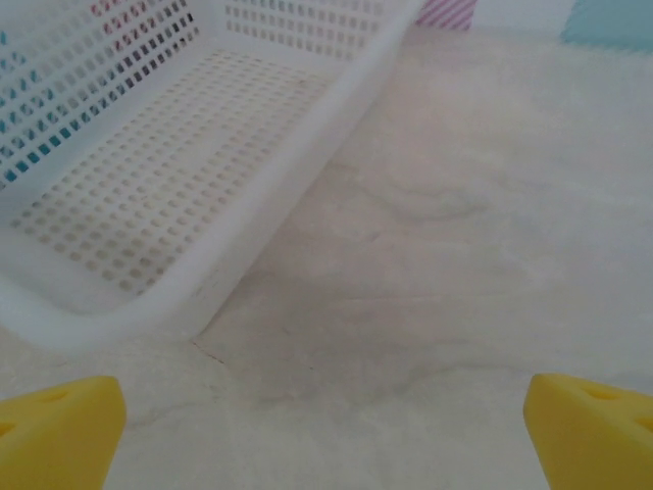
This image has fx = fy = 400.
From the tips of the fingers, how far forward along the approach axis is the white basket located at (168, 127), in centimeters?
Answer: 27.8 cm.
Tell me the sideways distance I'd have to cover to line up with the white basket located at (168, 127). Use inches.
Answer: 5.0 in left.
